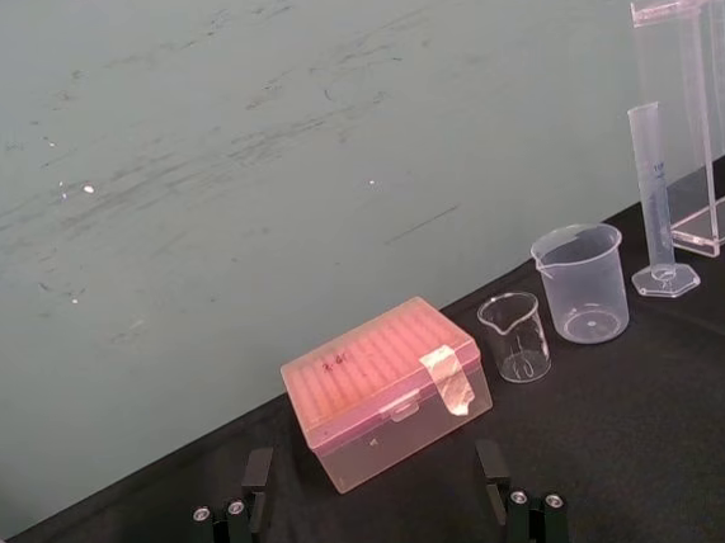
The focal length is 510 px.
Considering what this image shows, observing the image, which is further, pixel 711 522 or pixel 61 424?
pixel 61 424

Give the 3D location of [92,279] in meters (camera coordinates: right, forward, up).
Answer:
(-0.324, 0.597, -0.010)

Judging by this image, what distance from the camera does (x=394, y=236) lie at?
2.273 ft

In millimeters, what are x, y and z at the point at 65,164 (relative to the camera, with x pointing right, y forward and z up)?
(-331, 554, 120)

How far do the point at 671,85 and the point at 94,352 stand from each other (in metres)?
0.653

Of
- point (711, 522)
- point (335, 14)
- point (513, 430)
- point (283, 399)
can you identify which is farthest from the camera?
point (335, 14)

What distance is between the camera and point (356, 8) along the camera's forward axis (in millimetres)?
593

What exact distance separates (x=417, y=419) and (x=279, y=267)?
37.8 centimetres

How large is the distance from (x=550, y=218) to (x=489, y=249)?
4.32 inches

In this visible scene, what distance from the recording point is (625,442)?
26.2cm

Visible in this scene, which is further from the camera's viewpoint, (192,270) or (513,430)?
(192,270)

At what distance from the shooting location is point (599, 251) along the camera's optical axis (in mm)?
337

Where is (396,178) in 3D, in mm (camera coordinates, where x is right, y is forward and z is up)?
(45, 669, 123)

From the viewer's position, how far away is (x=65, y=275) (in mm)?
588

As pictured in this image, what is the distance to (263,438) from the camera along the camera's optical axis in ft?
1.424

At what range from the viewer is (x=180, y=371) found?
26.15 inches

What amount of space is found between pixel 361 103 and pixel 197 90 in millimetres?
195

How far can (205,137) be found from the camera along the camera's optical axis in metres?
0.585

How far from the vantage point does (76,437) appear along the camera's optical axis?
0.654 metres

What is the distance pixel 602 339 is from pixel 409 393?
13.7 centimetres

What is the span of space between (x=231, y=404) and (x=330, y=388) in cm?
40.1

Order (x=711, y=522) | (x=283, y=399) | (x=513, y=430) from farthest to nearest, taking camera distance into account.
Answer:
(x=283, y=399) > (x=513, y=430) > (x=711, y=522)

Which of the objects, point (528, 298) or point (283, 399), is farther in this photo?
point (283, 399)
